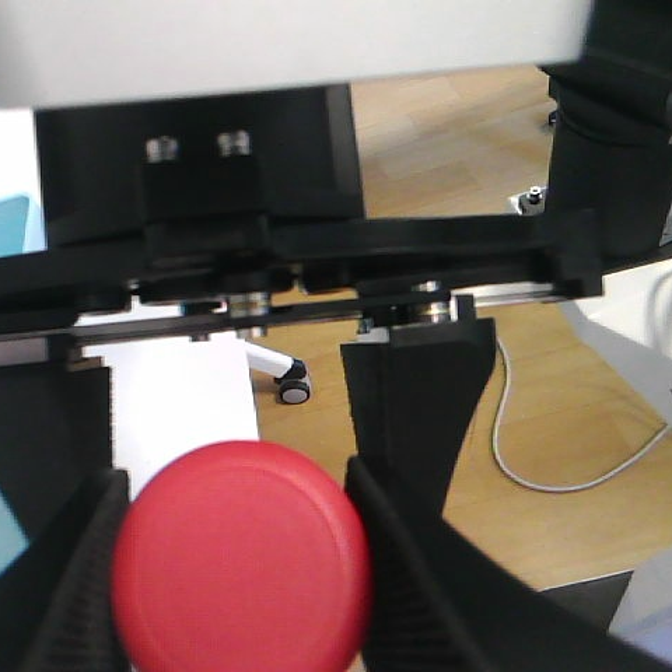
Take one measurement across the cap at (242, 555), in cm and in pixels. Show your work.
True size ≈ 3.3 cm
Edges: (114, 555), (367, 555)
Apparent size = 367 - 114 = 253 px
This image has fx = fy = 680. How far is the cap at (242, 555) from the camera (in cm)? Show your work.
Depth = focal length × true size / apparent size = 680 × 3.3 / 253 = 8.9 cm
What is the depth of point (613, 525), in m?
1.048
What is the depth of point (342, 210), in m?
0.138
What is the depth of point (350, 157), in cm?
13.6
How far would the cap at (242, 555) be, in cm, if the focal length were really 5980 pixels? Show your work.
Depth = focal length × true size / apparent size = 5980 × 3.3 / 253 = 78.0 cm
